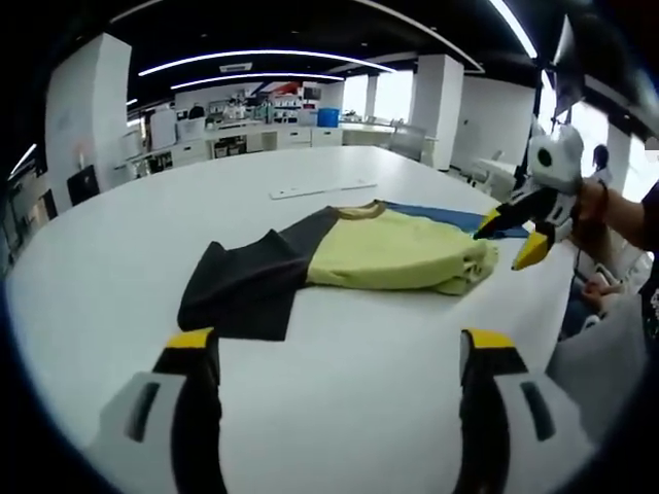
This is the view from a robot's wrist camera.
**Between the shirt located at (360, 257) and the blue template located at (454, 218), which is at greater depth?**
The blue template

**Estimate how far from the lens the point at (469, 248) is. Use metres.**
Approx. 0.265 m

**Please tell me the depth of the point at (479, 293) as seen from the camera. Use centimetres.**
Approx. 26.6 cm

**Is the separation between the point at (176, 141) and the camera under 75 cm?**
No

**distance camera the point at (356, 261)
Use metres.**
Approx. 0.305 m

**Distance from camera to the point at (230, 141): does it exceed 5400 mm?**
No

